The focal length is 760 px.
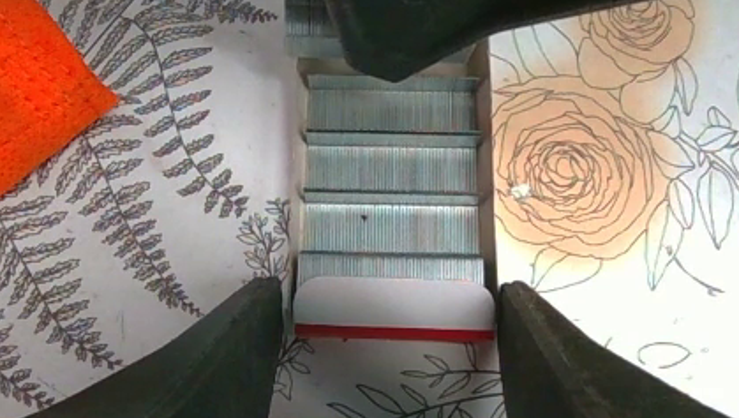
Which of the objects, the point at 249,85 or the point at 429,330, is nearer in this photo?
the point at 429,330

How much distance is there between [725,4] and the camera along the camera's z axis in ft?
0.567

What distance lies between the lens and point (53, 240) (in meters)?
0.157

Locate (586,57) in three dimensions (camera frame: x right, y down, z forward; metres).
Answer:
(0.049, -0.034, 0.169)

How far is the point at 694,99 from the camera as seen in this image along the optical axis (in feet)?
0.545

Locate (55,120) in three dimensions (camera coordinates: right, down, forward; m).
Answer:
(-0.063, -0.018, 0.155)

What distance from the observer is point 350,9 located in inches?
4.63

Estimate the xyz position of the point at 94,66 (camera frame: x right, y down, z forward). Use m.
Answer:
(-0.060, -0.031, 0.167)

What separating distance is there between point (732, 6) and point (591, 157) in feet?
0.173

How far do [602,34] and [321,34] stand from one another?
0.064m

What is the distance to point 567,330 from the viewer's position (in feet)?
0.369

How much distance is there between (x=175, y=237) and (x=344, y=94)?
0.046m

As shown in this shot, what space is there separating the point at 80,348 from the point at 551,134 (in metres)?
0.106

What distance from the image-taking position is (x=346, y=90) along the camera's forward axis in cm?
16.0

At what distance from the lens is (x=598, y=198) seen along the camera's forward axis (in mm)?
160

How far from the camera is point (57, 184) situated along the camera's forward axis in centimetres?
16.0

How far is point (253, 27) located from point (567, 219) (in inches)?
3.18

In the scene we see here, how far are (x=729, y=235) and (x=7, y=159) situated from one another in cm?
14.9

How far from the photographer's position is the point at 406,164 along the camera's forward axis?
15.7 centimetres
